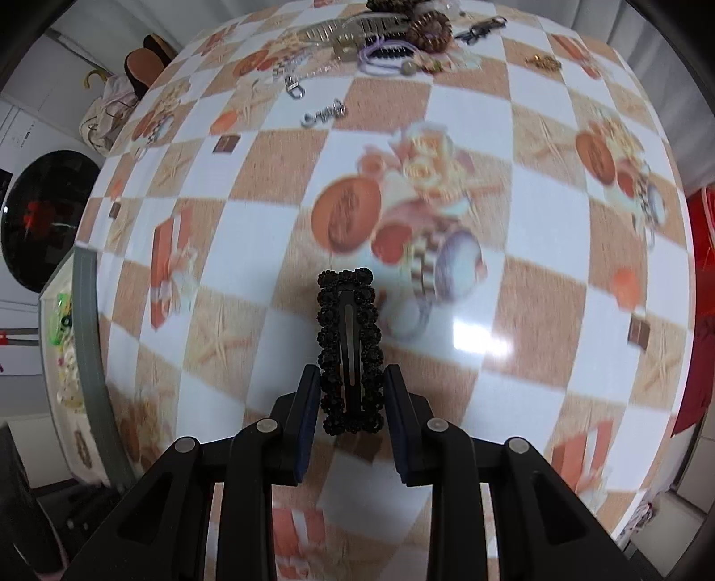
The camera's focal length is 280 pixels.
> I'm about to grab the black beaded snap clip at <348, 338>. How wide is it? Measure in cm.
About 2.6 cm
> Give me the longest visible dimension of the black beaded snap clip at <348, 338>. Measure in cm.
About 7.5 cm
